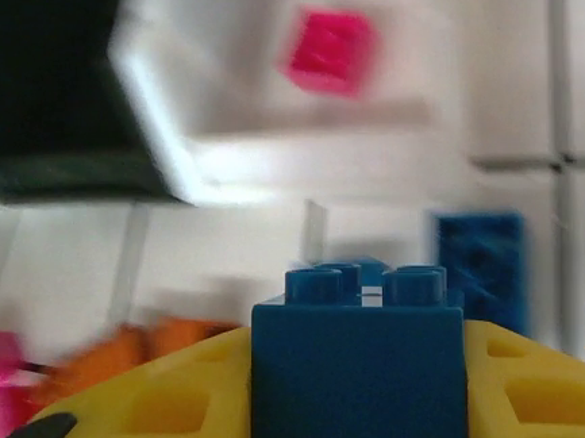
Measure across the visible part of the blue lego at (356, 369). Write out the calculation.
Real size ~ 2.9 cm
Edges: (250, 369), (465, 369)
Size in pixels = 465 - 250 = 215 px
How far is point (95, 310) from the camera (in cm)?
26.0
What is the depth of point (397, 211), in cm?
21.7
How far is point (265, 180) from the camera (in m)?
0.20
